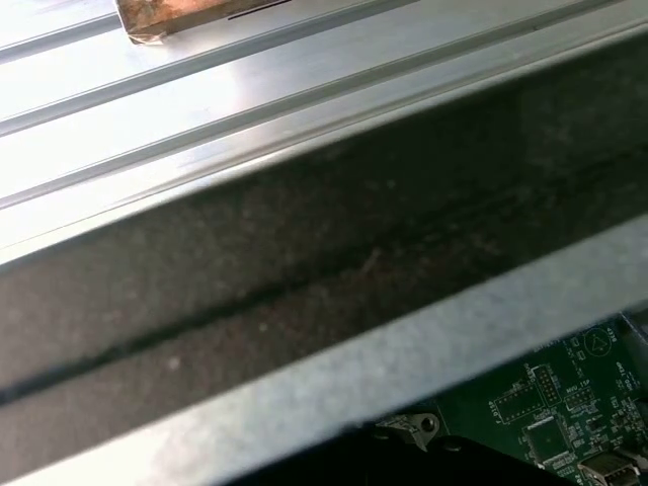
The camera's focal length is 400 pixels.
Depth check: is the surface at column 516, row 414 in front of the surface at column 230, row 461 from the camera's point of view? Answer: Nope.
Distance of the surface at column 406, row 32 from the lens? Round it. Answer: 23 centimeters.
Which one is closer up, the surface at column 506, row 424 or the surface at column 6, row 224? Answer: The surface at column 506, row 424.
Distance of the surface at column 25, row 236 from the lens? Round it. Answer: 20 centimeters.
